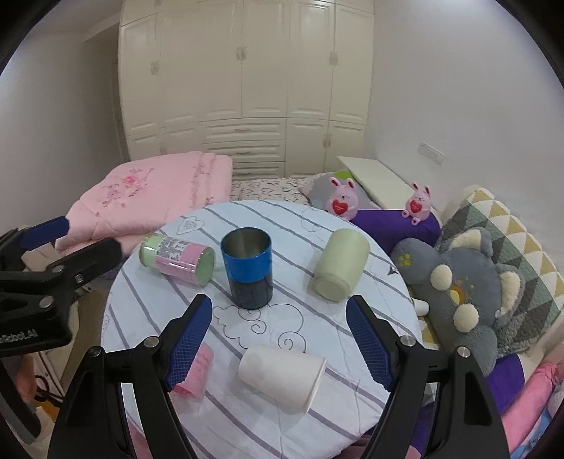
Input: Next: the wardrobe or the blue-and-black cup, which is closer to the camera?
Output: The blue-and-black cup is in front.
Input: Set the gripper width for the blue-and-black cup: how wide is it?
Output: I'd say 5.8 cm.
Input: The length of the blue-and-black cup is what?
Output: close to 11.8 cm
